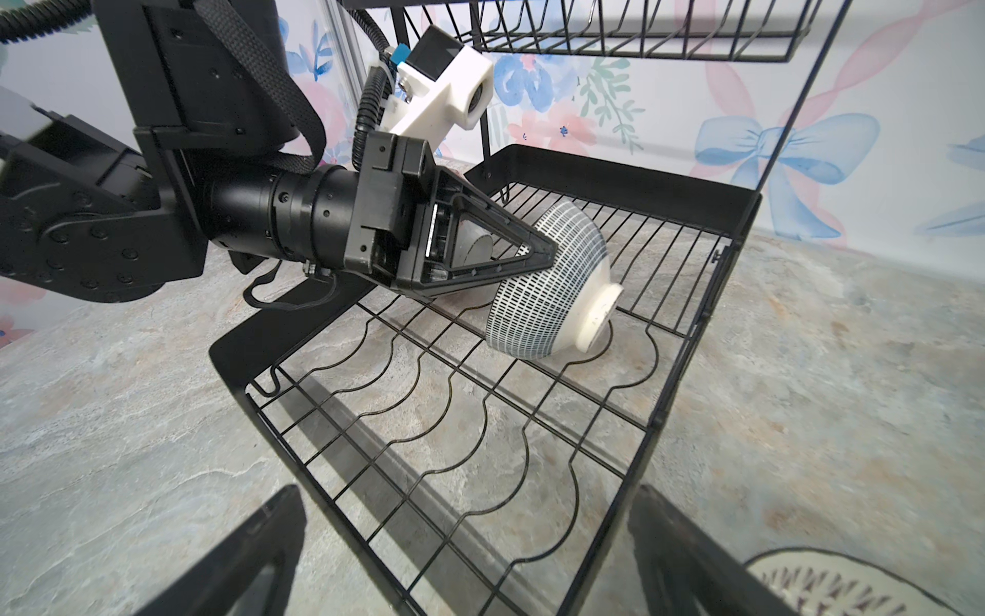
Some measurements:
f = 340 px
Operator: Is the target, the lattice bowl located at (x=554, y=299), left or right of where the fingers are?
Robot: Right, no doubt.
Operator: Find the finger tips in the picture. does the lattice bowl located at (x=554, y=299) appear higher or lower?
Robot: In the picture, the lattice bowl located at (x=554, y=299) appears higher than the finger tips.
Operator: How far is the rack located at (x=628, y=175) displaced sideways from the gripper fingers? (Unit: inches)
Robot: Roughly 6.8 in to the right for the rack located at (x=628, y=175).
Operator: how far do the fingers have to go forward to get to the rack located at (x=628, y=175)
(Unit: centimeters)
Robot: Roughly 34.3 cm.
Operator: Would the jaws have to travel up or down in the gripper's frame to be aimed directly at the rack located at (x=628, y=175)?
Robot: In the tool frame, pointing straight at the rack located at (x=628, y=175) requires the gripper to move up.
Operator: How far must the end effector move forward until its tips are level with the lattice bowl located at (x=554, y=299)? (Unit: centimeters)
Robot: The lattice bowl located at (x=554, y=299): 12.6 cm.
